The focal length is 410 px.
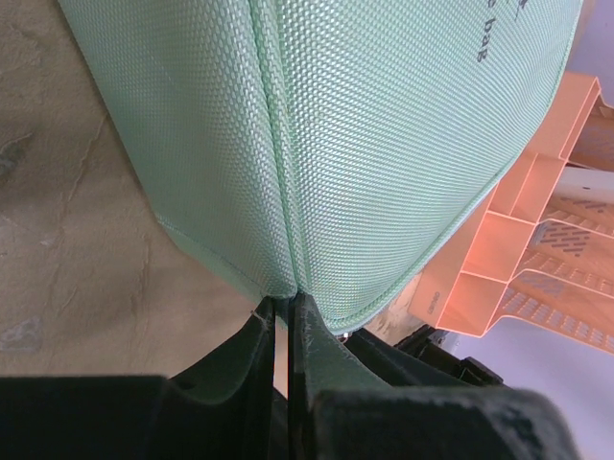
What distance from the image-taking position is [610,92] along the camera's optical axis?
68.0cm

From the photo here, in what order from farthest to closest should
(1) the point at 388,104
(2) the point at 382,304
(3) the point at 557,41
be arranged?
(3) the point at 557,41
(2) the point at 382,304
(1) the point at 388,104

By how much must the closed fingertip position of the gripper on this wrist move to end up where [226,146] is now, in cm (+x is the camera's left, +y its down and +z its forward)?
(1.6, -4.9, -3.7)

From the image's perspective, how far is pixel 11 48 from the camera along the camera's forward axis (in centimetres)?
12.6

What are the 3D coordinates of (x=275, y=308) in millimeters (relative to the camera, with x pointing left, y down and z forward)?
(10, 26, 137)

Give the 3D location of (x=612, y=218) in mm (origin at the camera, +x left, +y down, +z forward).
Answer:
(-480, -17, 635)

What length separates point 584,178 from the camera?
47.3cm

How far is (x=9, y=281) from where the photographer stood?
6.02 inches

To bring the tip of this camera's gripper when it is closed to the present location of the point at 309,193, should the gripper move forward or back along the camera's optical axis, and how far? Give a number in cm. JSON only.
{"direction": "back", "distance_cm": 2.3}

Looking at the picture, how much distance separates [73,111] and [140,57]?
0.05 meters

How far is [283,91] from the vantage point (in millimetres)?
102

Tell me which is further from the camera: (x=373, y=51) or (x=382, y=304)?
(x=382, y=304)

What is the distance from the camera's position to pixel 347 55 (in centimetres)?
11.0

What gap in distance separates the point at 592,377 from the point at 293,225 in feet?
2.77

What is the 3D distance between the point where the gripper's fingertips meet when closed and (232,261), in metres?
0.03

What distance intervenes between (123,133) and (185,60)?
6.9cm

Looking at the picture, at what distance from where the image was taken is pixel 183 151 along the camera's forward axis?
0.13 meters

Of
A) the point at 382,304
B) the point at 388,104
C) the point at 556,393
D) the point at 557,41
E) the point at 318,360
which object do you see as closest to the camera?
the point at 318,360

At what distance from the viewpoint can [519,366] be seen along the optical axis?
81.8 cm

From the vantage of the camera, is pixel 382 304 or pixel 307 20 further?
pixel 382 304

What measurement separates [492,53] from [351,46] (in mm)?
90

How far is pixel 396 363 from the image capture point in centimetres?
19.5

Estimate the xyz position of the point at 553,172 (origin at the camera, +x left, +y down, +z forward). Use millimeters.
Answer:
(-282, -66, 466)

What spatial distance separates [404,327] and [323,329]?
0.48 metres

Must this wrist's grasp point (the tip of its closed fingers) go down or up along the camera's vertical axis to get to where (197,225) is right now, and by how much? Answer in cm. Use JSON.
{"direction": "up", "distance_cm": 2.8}

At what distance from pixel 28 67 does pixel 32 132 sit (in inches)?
0.82

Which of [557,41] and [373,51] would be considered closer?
[373,51]
